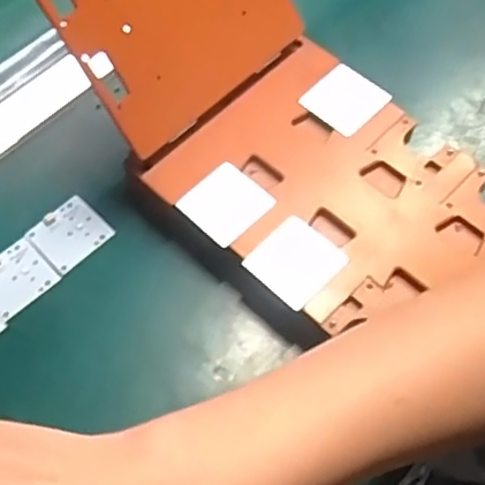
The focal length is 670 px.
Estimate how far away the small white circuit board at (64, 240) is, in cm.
47.1
